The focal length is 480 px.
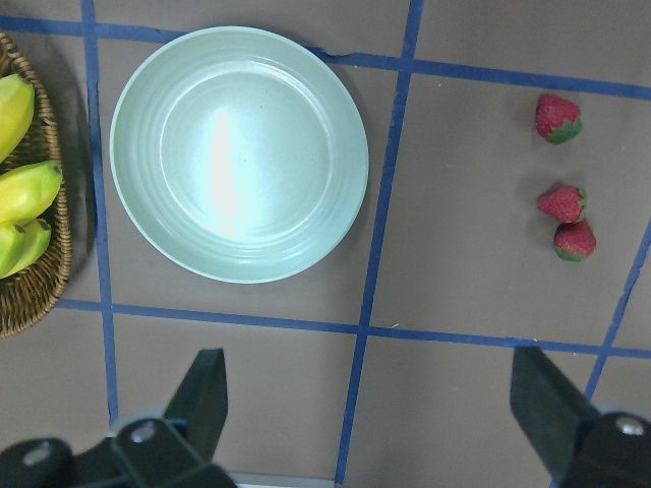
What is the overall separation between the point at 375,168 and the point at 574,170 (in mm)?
166

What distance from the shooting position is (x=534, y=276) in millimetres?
431

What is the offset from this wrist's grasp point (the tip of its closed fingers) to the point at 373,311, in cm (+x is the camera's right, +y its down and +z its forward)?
(2.6, 2.5, 28.2)

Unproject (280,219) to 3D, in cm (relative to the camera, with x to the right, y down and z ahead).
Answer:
(-4.5, -2.0, 39.9)

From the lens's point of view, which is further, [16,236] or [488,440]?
[488,440]

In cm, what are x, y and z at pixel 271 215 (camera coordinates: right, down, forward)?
(-5.2, -2.3, 39.7)

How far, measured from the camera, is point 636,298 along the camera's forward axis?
0.442 meters

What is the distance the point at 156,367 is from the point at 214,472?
16.46 inches

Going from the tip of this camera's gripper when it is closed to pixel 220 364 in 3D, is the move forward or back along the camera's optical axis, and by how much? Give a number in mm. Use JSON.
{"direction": "back", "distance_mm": 22}

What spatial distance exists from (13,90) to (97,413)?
0.322m

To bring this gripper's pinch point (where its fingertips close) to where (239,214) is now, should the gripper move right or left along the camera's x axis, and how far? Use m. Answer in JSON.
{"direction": "left", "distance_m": 0.090}

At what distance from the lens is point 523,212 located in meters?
0.409

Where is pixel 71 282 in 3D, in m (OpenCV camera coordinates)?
(-0.235, 0.035, 0.426)

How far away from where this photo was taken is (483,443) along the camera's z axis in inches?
19.81

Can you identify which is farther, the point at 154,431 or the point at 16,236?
the point at 16,236

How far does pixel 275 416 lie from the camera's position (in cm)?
48.5

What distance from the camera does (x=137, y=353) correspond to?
45.4 cm

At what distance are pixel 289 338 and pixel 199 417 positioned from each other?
13.24 inches

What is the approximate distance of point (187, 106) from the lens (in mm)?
364

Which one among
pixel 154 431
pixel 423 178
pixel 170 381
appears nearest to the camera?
pixel 154 431

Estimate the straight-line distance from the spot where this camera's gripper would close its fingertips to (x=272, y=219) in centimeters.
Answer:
25.4

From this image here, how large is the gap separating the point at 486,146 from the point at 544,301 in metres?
0.160

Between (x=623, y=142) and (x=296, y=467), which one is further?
(x=296, y=467)

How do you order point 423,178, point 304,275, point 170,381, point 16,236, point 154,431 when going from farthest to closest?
point 170,381
point 304,275
point 423,178
point 16,236
point 154,431

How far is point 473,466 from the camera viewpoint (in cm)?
51.5

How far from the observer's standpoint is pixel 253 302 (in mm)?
436

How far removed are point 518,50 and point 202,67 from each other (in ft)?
0.778
